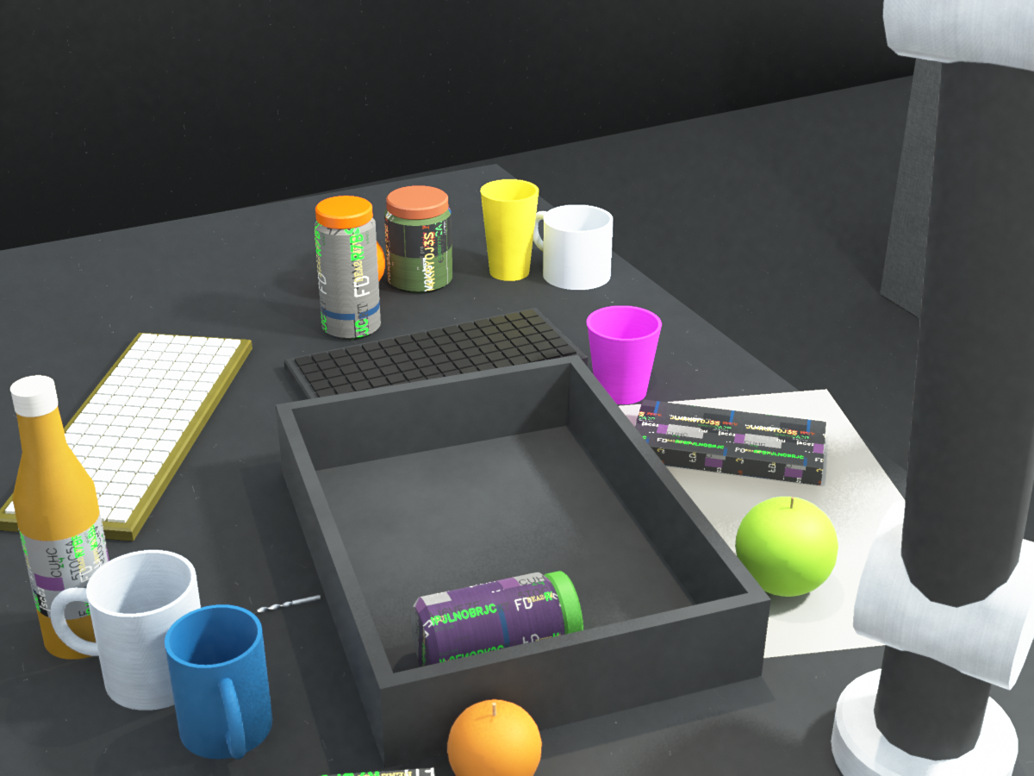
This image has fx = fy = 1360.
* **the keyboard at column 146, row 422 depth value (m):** 1.3
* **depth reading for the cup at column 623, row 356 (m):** 1.4
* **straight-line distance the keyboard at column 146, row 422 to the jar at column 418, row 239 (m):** 0.4
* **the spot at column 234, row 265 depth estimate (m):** 1.7
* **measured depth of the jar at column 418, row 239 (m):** 1.6
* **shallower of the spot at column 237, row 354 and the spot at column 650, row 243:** spot at column 237, row 354
